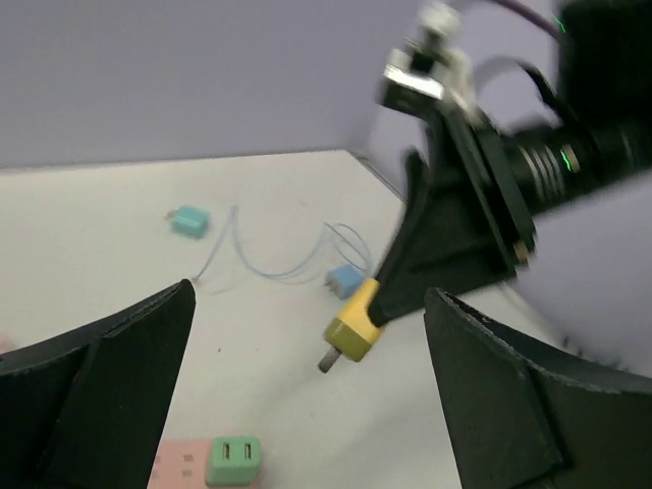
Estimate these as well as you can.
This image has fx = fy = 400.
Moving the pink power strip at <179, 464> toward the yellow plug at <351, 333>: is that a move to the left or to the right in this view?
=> Right.
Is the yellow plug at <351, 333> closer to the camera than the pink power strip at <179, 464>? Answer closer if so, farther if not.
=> Closer.
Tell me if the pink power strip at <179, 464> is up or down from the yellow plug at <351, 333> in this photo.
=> Down.
